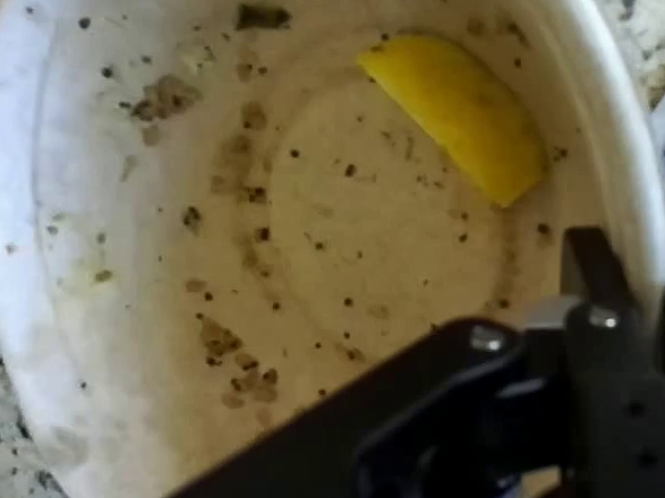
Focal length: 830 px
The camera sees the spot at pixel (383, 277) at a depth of 0.23 meters.
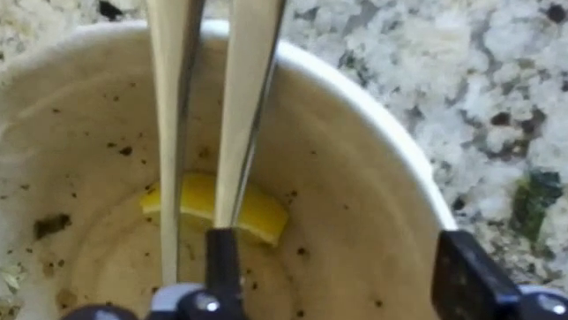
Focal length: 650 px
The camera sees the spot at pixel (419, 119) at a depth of 0.25 meters.
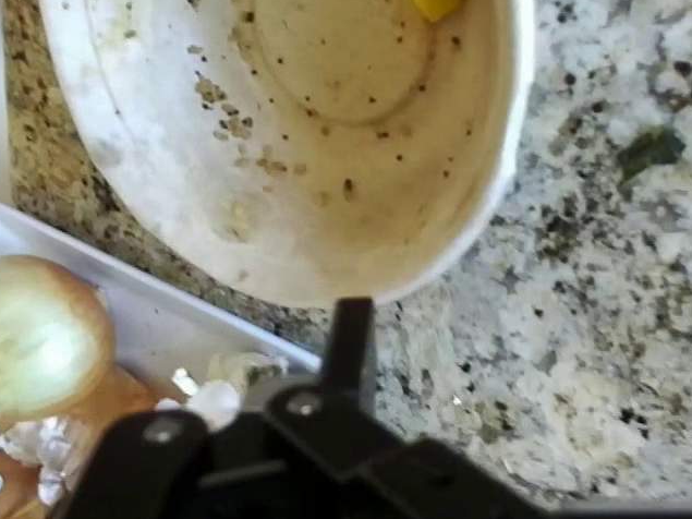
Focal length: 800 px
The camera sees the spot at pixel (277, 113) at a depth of 0.36 meters.
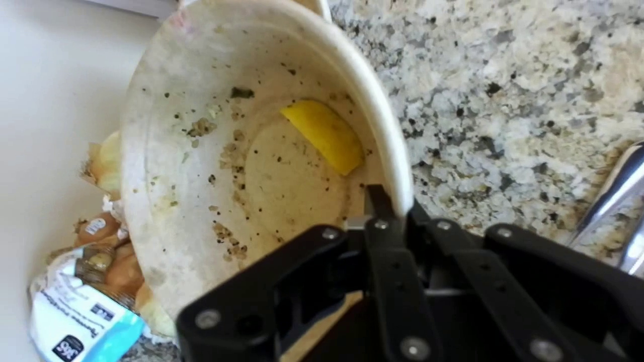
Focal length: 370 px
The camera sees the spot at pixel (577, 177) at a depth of 0.25 meters.
